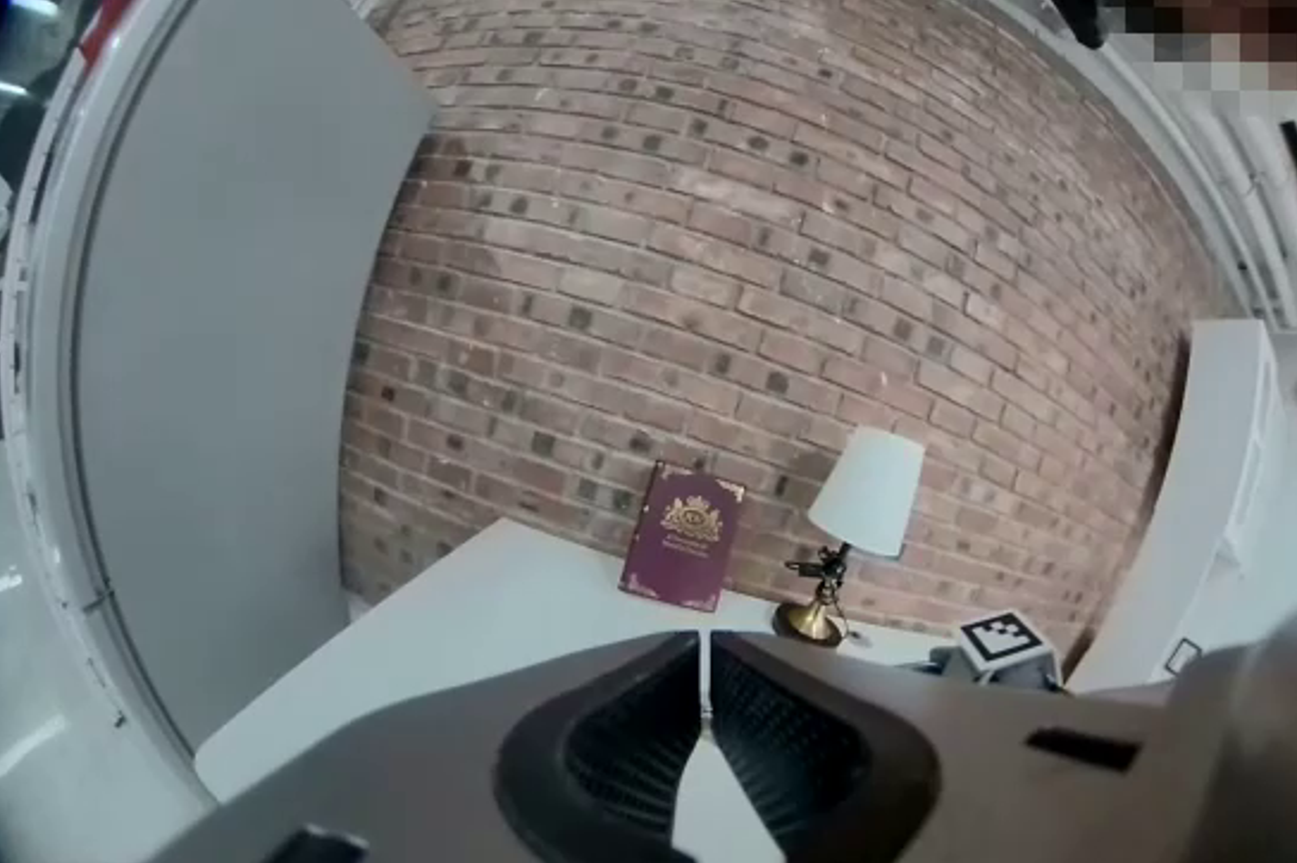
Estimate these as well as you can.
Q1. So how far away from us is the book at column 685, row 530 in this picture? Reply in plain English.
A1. The camera is separated from the book at column 685, row 530 by 57.3 cm.

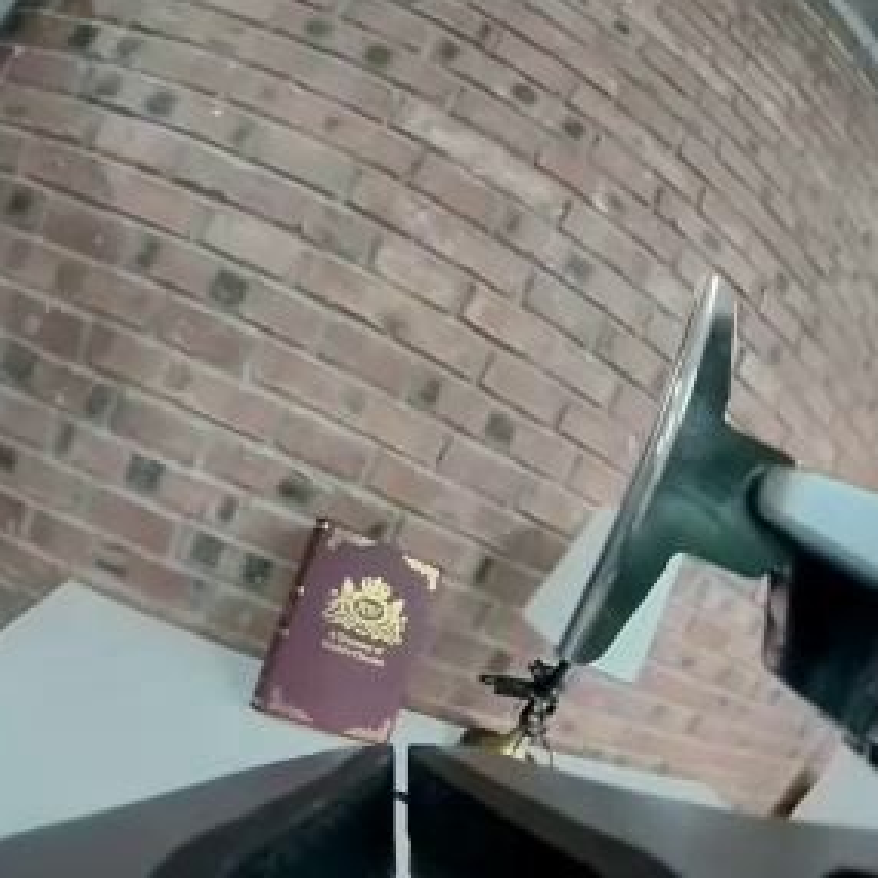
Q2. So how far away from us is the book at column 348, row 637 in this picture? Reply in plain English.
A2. The camera is separated from the book at column 348, row 637 by 50.1 cm.

